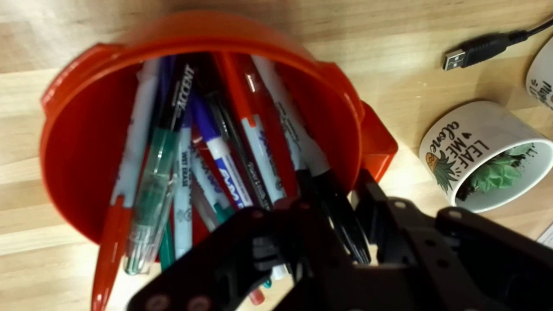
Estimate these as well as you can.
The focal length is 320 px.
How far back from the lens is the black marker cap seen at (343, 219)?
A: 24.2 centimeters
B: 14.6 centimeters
B

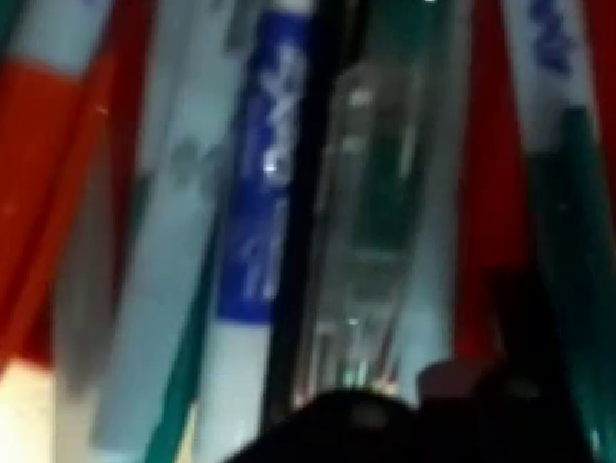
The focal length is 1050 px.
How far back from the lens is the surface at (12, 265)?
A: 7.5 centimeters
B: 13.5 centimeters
B

